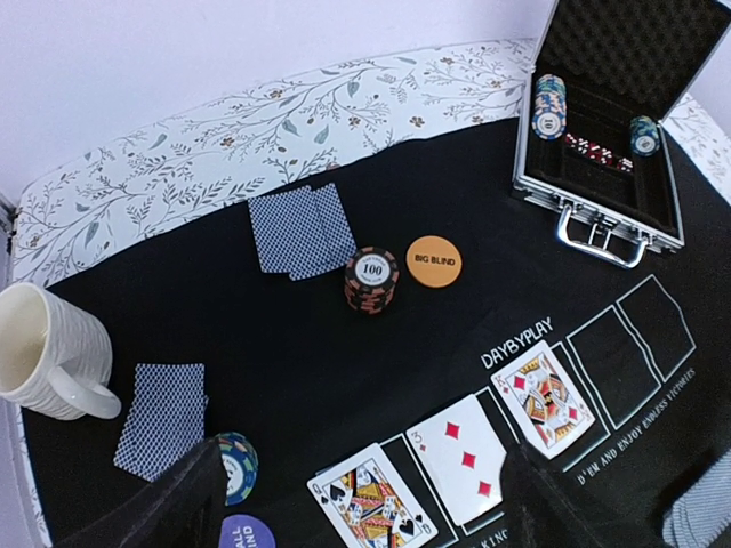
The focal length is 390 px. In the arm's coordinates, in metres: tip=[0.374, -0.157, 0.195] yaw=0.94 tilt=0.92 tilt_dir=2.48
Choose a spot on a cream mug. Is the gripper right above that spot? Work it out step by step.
Cream mug: pixel (54, 345)
Where the gripper would land: (353, 459)
Offset right in the image ≈ -0.214 m
Offset up in the image ≈ 0.053 m
Image right, in the arm's axes = (cos(yaw), sin(yaw)) = (cos(0.94), sin(0.94)) = (0.590, 0.808)
Image up, in the arm's axes = (-sin(yaw), cos(yaw)) = (-0.808, 0.590)
Move = offset right · image right + offset up · image up = -0.214 · (0.590, 0.808) + 0.053 · (-0.808, 0.590) = (-0.169, -0.142) m
Target = tip + move = (0.374, -0.157) + (-0.169, -0.142) = (0.205, -0.299) m
Length of the move = √((-0.169)² + (-0.142)²) = 0.221 m
Lined up (within 0.02 m)? 0.221 ≥ 0.02, so no
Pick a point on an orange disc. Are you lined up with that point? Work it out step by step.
Orange disc: pixel (432, 256)
Where the gripper would land: (353, 459)
Offset right in the image ≈ 0.067 m
Offset up in the image ≈ 0.165 m
Image right, in the arm's axes = (cos(yaw), sin(yaw)) = (cos(0.94), sin(0.94)) = (0.590, 0.808)
Image up, in the arm's axes = (-sin(yaw), cos(yaw)) = (-0.808, 0.590)
Move = offset right · image right + offset up · image up = 0.067 · (0.590, 0.808) + 0.165 · (-0.808, 0.590) = (-0.094, 0.151) m
Target = tip + move = (0.374, -0.157) + (-0.094, 0.151) = (0.280, -0.006) m
Length of the move = √((-0.094)² + 0.151²) = 0.178 m
Lined up (within 0.02 m)? 0.178 ≥ 0.02, so no
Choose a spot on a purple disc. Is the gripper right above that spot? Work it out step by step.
Purple disc: pixel (242, 531)
Where the gripper would land: (353, 459)
Offset right in the image ≈ -0.080 m
Offset up in the image ≈ -0.060 m
Image right, in the arm's axes = (cos(yaw), sin(yaw)) = (cos(0.94), sin(0.94)) = (0.590, 0.808)
Image up, in the arm's axes = (-sin(yaw), cos(yaw)) = (-0.808, 0.590)
Move = offset right · image right + offset up · image up = -0.080 · (0.590, 0.808) + (-0.060) · (-0.808, 0.590) = (0.001, -0.100) m
Target = tip + move = (0.374, -0.157) + (0.001, -0.100) = (0.375, -0.257) m
Length of the move = √(0.001² + (-0.100)²) = 0.100 m
Lined up (within 0.02 m)? 0.100 ≥ 0.02, so no
